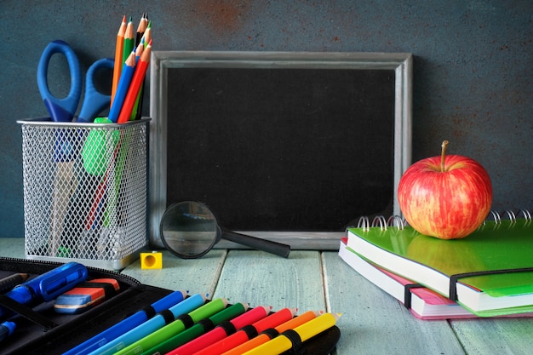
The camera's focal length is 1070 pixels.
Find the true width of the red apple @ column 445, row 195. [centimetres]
6.8 centimetres

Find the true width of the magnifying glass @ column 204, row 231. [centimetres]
3.8 centimetres

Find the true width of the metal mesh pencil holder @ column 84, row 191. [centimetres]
9.1 centimetres

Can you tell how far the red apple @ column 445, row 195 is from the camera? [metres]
0.746 metres

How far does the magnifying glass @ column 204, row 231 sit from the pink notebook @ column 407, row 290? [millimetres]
188 millimetres

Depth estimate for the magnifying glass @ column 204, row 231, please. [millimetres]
816 millimetres

